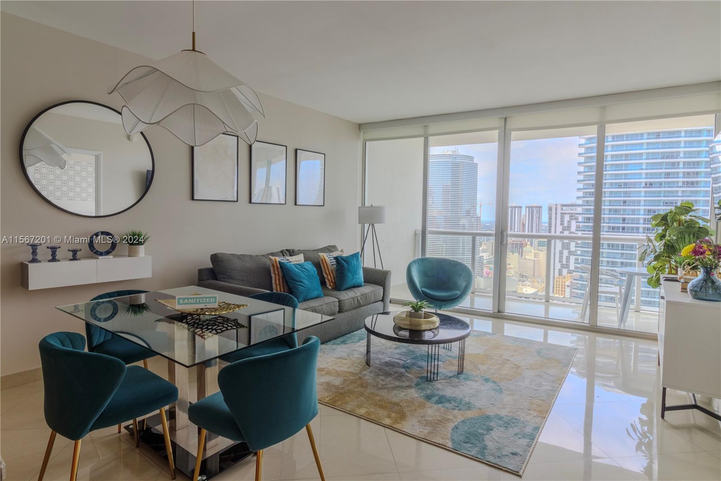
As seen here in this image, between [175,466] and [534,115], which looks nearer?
[175,466]

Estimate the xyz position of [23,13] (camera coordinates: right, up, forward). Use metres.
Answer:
(-2.35, 1.58, 2.79)

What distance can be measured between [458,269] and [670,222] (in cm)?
217

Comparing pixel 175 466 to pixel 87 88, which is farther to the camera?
pixel 87 88

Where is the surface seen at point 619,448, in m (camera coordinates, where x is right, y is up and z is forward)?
(1.50, -1.20, 2.32)

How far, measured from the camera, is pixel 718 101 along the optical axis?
160 inches

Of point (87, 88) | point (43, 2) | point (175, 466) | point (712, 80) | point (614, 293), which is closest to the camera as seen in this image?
point (175, 466)

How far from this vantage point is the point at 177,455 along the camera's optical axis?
6.89 feet

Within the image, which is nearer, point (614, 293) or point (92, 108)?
point (92, 108)

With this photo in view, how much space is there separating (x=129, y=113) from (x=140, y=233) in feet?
5.60

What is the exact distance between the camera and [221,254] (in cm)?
391

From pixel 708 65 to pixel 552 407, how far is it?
335 cm

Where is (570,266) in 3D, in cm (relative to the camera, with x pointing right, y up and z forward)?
(264, -33, 504)

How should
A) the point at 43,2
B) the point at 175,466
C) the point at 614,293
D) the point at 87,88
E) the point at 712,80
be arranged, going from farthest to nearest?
the point at 614,293 > the point at 712,80 > the point at 87,88 > the point at 43,2 > the point at 175,466

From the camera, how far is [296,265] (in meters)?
4.17

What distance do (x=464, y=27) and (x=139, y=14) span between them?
2283 millimetres

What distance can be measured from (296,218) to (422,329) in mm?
2541

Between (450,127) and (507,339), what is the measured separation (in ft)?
9.67

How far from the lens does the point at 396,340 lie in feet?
10.2

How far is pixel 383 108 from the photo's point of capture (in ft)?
17.2

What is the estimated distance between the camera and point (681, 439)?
7.98 ft

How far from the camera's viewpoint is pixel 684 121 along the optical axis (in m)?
4.27

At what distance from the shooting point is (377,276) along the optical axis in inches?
197
